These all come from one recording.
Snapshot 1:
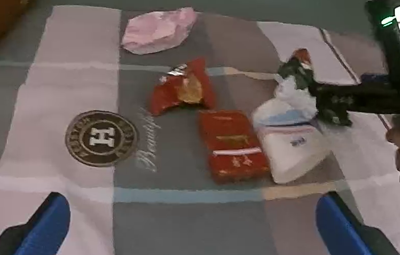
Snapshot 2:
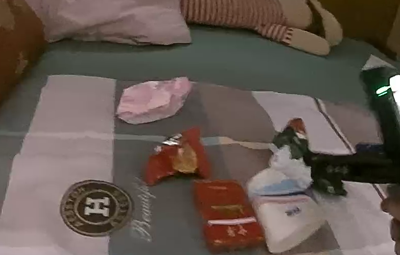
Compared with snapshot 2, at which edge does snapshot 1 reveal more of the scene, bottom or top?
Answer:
bottom
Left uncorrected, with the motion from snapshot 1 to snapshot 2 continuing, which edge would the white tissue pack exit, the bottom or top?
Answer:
bottom
